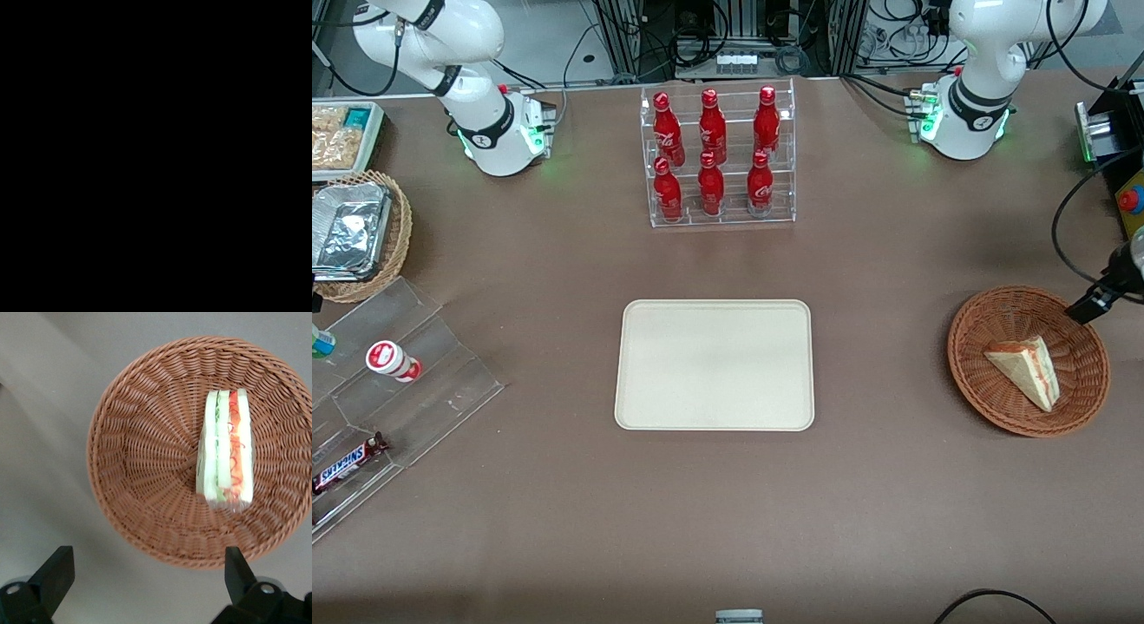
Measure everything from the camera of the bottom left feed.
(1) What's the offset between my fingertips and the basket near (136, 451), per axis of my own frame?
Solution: Left: 36 millimeters, then up: 41 millimeters, then forward: 213 millimeters.
